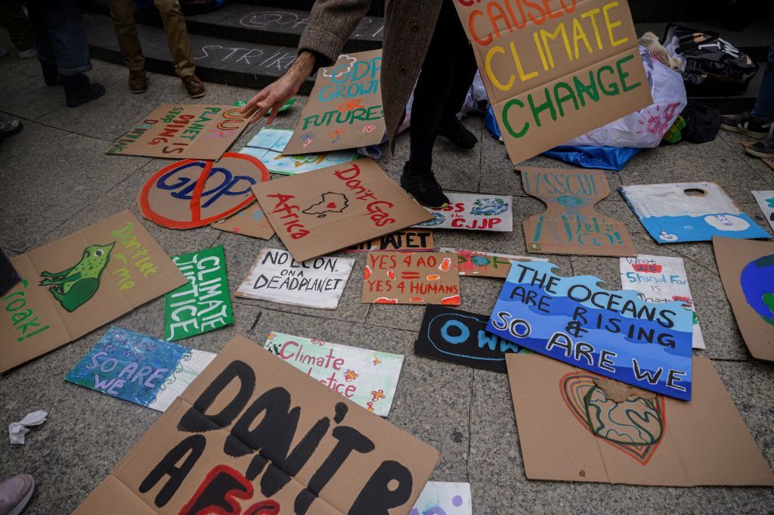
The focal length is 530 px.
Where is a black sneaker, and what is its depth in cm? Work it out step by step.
Position in the image: (423, 188)
Opposite edges: (404, 172), (446, 205)
Size in the image = √((446 - 404)² + (205 - 172)²) = 53 px
Actual size ≈ 24.2 cm
Distance = focal length × actual size / size in the image = 530 × 24.2 / 53 = 242.0 cm
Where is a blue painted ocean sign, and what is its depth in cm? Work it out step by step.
Position in the image: (595, 327)
Opposite edges: (500, 293), (690, 361)
Size in the image = √((690 - 500)² + (361 - 293)²) = 202 px
Actual size ≈ 69.4 cm
Distance = focal length × actual size / size in the image = 530 × 69.4 / 202 = 182.1 cm
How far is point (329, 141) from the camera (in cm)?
273.1
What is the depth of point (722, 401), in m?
1.672
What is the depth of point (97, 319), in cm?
194.4
